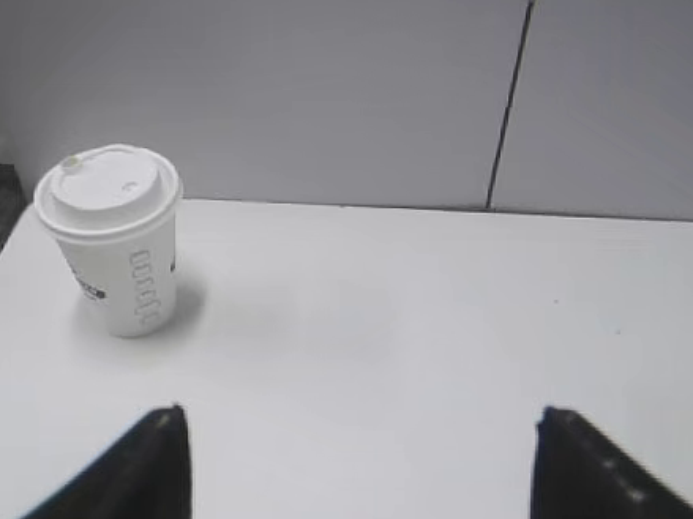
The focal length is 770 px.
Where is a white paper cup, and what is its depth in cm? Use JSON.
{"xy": [106, 204], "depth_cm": 47.1}
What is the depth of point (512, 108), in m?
0.581
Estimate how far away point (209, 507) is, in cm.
45.1
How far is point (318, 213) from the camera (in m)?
0.624
